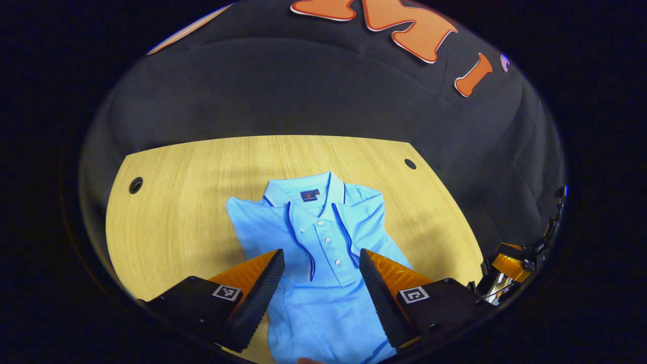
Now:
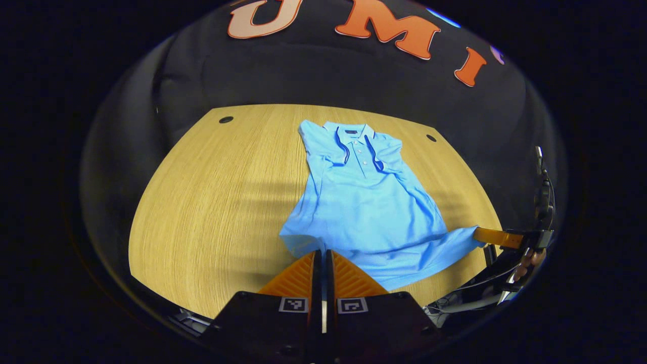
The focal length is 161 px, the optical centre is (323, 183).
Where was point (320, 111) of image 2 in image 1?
[259, 151]
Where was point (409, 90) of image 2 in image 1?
[390, 105]
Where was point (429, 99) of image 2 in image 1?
[414, 114]
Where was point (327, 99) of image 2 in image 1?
[266, 126]
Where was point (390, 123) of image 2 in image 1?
[360, 151]
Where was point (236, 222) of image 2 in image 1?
out of view
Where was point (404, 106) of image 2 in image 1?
[378, 125]
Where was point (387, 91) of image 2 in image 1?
[359, 107]
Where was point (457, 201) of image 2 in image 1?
[446, 261]
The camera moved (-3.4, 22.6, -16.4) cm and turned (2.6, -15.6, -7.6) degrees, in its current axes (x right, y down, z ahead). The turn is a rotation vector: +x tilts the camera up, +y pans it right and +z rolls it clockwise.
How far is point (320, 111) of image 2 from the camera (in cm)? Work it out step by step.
Match in image 1: (259, 151)
Lens distortion: too large to triangulate
Depth ~ 57.6 cm
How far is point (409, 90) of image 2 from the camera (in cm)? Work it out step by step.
Match in image 1: (390, 105)
Lens distortion: too large to triangulate
Depth ~ 47.9 cm
